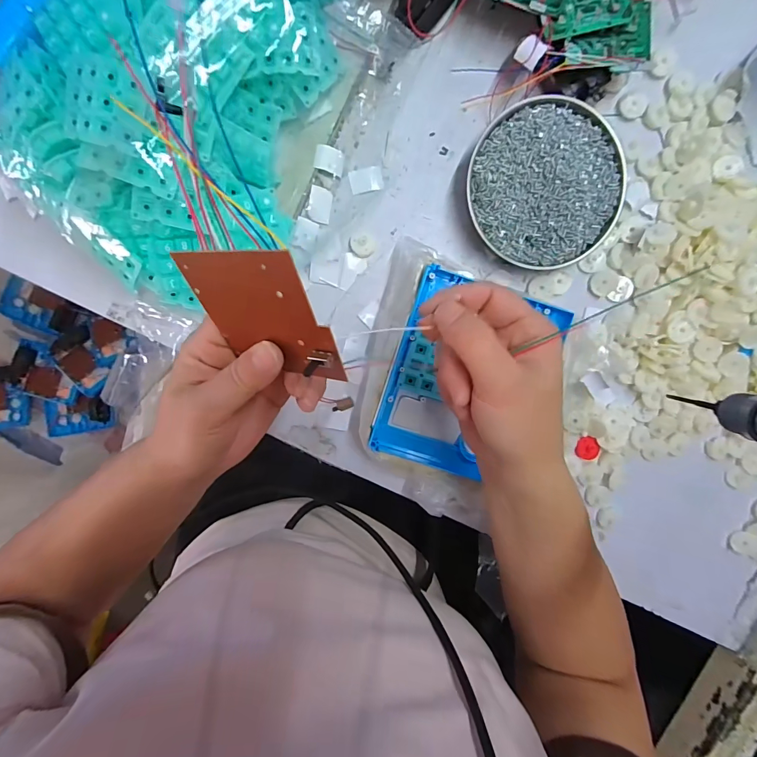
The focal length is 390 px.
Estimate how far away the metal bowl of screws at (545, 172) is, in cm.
34.1
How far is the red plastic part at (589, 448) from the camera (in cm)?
38.2
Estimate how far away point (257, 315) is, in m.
0.184
